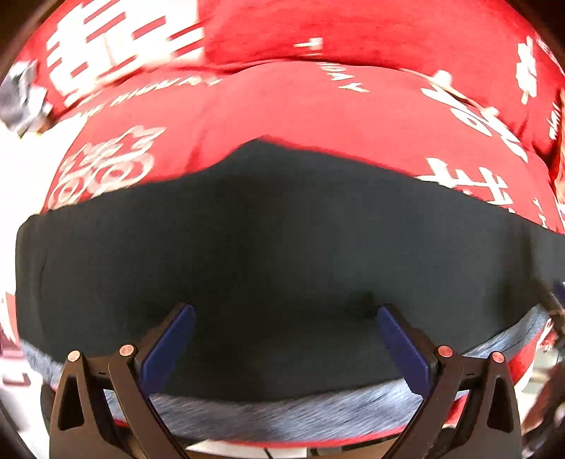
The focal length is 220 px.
The depth of pixel (x=257, y=135) minus the depth of pixel (x=180, y=379) comes out to 8.9 cm.
When the black pants near (x=282, y=254) and the red sofa cover near (x=300, y=105) are compared by camera distance, the farther is the red sofa cover.
The estimated depth of pixel (x=349, y=202) from the camera is 13.8 cm.
Measured from the camera, pixel (x=445, y=293) is 12.6 cm away.
Between pixel (x=202, y=272) and pixel (x=222, y=63), the nearer to the camera turns out to be pixel (x=202, y=272).
The direct distance between the black pants near (x=282, y=254) and the red sofa cover near (x=300, y=105) works out to 17.9 cm.
